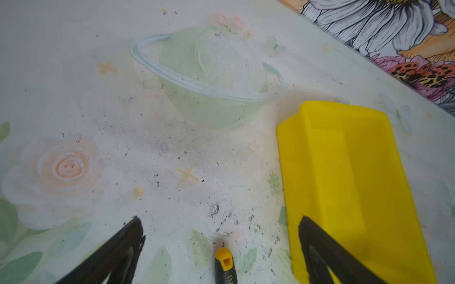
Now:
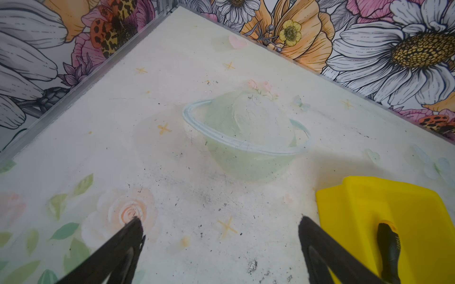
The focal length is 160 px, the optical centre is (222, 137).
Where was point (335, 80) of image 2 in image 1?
[316, 22]
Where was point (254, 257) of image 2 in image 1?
[216, 202]
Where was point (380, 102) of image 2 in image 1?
[358, 49]
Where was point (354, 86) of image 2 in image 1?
[335, 29]
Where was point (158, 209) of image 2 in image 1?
[104, 159]
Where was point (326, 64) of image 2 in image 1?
[308, 1]
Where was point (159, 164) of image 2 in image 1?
[101, 110]
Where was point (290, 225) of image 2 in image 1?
[255, 170]
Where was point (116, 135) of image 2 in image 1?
[39, 74]
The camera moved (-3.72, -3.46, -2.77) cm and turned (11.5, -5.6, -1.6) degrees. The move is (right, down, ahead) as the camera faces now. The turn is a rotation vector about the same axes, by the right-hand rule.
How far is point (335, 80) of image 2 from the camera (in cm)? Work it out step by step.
In image 1: (316, 22)
Lens distortion: small, but non-square pixels can throw off triangulation
Estimated depth ≈ 49.0 cm
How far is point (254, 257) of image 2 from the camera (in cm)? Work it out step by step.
In image 1: (216, 202)
Lens distortion: small, but non-square pixels can throw off triangulation
Estimated depth ≈ 23.4 cm
